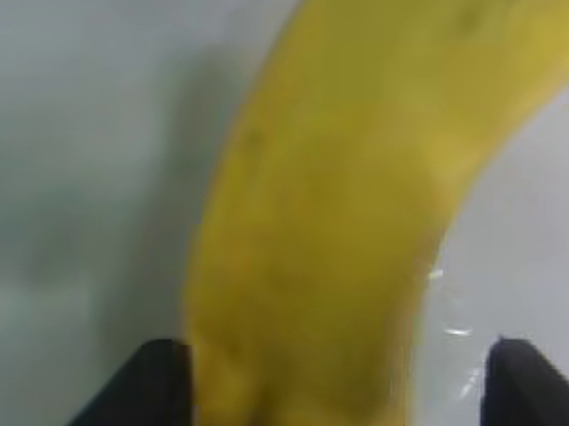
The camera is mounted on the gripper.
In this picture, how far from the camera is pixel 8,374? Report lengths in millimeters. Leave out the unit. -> 147
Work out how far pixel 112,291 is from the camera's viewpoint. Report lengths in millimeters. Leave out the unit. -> 155
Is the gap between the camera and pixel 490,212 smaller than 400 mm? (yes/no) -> Yes
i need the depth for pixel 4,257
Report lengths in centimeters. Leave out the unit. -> 14.4
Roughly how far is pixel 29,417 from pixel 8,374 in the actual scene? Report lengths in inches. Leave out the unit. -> 0.3
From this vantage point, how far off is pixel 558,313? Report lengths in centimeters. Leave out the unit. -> 21.7
